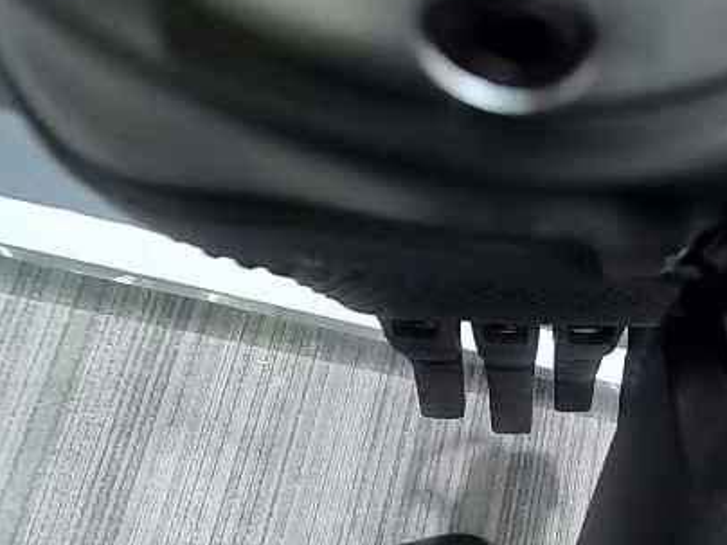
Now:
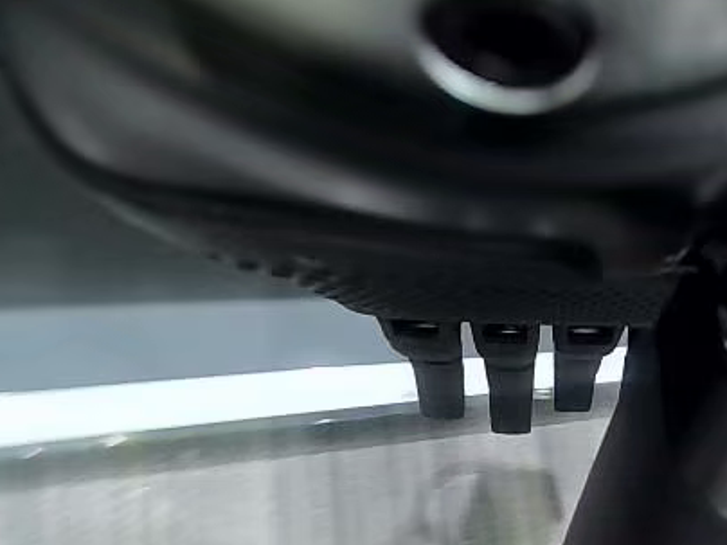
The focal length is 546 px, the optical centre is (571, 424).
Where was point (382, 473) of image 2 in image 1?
[471, 418]
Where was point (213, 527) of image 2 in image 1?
[314, 414]
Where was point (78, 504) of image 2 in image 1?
[210, 353]
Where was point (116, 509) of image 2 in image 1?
[239, 369]
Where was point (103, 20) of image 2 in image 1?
on the gripper
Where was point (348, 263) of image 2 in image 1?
on the gripper
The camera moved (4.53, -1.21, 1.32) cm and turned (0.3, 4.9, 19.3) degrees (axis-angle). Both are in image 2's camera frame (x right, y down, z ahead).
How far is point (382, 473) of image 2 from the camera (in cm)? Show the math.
Match in image 1: (471, 418)
Lens distortion: small
Corrected for the turn = (471, 418) rotated by (-0.3, -4.9, -19.3) degrees = (427, 463)
Parallax in x = 427 - 382 = 45 px
Pixels from centre = 427 - 571 = -144 px
Depth = (focal length * move right - pixels from centre * move ahead) / parallax = (546 * 4.53 - (-144) * 1.32) / 45 = (2473.38 - (-190.08)) / 45 = 2663.46 / 45 = 59.2 cm
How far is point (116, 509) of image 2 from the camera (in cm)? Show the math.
Match in image 1: (239, 369)
Lens distortion: small
Corrected for the turn = (239, 369) rotated by (-0.3, -4.9, -19.3) degrees = (173, 496)
Parallax in x = 173 - 116 = 57 px
Pixels from centre = 173 - 571 = -398 px
Depth = (focal length * move right - pixels from centre * move ahead) / parallax = (546 * 4.53 - (-398) * 1.32) / 57 = (2473.38 - (-525.36)) / 57 = 2998.74 / 57 = 52.6 cm
